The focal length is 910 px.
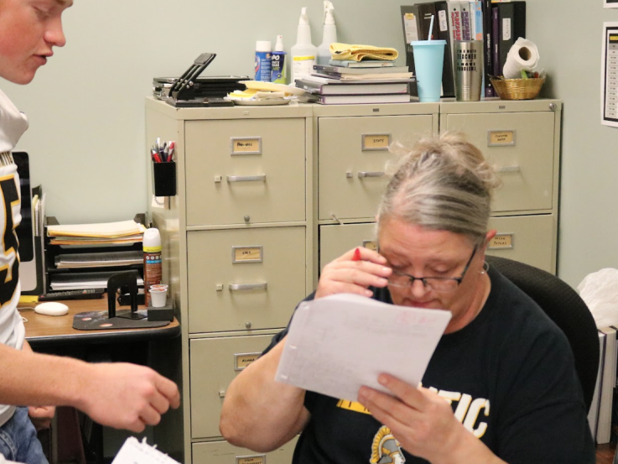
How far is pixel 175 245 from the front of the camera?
2778mm

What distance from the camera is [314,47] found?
3263 mm

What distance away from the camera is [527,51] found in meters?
3.00

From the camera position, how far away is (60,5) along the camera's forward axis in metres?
1.45

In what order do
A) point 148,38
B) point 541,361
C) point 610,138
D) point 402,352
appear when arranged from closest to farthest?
point 402,352 < point 541,361 < point 610,138 < point 148,38

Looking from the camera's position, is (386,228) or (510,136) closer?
(386,228)

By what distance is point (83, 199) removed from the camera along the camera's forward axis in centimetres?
327

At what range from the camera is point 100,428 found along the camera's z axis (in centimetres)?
303

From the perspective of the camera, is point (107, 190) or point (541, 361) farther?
point (107, 190)

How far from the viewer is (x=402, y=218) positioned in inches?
57.1

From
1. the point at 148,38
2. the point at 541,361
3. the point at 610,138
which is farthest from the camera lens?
the point at 148,38

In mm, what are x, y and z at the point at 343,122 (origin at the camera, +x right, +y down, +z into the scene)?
(106, -337, 2828)

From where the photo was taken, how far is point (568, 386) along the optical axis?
1.44 metres

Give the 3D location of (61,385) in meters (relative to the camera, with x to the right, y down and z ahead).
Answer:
(-0.34, 0.21, 1.24)

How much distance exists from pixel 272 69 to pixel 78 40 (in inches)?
27.3

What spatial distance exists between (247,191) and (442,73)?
0.79 metres

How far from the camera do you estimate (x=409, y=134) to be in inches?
113

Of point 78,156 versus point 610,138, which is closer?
point 610,138

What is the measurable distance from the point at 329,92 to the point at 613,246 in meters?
0.97

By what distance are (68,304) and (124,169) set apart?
63 centimetres

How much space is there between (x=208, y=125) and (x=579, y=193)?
1.19 m

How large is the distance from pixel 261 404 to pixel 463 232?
443 millimetres

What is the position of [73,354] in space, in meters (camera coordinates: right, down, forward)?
(-0.77, 0.40, 2.92)
